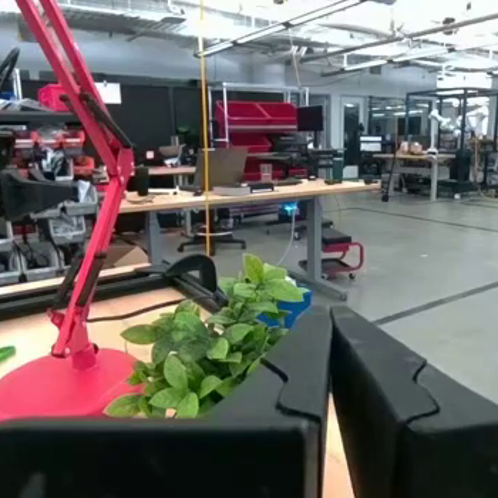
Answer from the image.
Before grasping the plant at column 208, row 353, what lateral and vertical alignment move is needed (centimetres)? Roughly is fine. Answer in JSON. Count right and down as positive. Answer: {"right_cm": -6, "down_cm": 11}
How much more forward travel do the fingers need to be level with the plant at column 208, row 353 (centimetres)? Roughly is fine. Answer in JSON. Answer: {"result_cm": 15}
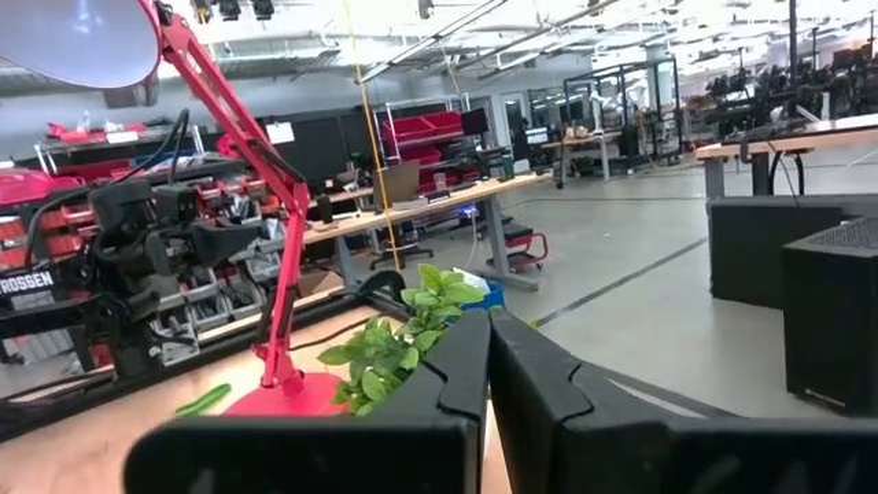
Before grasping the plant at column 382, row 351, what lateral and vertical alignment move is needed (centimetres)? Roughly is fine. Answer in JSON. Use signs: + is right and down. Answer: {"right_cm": -5, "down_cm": 11}
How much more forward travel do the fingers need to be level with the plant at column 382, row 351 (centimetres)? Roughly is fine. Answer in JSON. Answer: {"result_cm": 16}
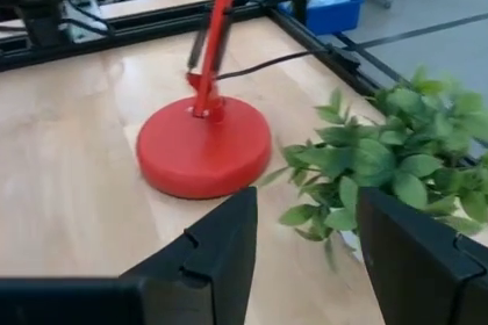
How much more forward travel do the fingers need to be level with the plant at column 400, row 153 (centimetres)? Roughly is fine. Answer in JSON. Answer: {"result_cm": 13}
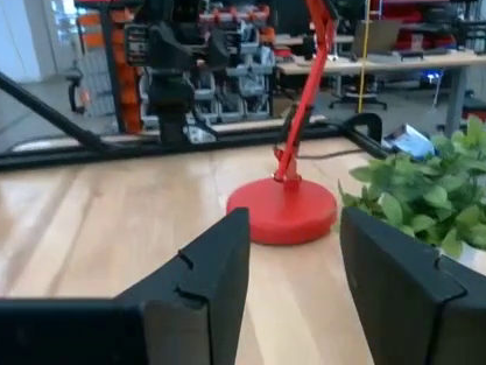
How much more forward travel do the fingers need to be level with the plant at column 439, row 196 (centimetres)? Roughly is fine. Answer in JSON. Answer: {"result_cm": 15}
